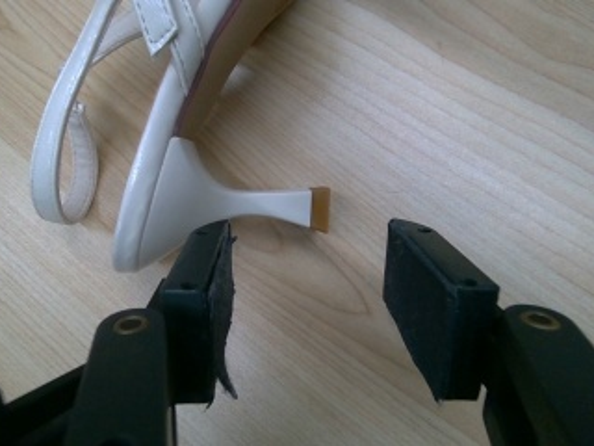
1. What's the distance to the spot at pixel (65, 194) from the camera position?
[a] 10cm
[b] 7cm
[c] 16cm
[c]
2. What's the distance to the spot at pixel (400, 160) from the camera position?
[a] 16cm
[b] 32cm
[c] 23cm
[a]
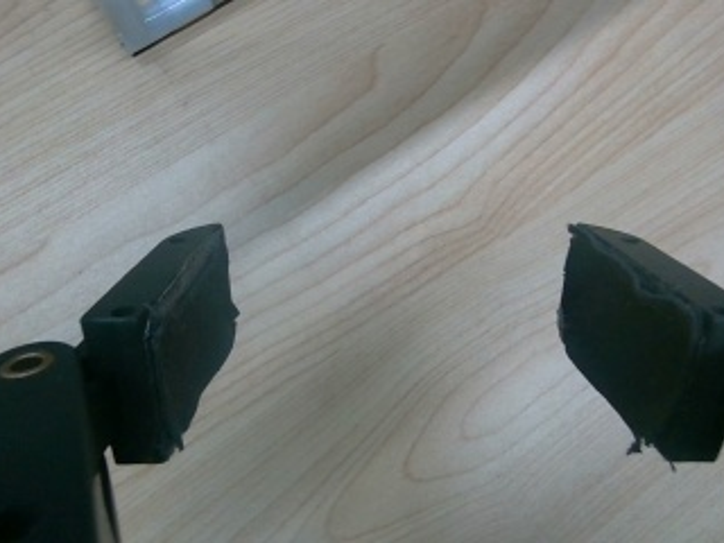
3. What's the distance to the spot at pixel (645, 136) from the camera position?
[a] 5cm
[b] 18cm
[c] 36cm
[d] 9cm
[b]
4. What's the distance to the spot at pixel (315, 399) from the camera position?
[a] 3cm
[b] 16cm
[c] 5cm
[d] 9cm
[b]
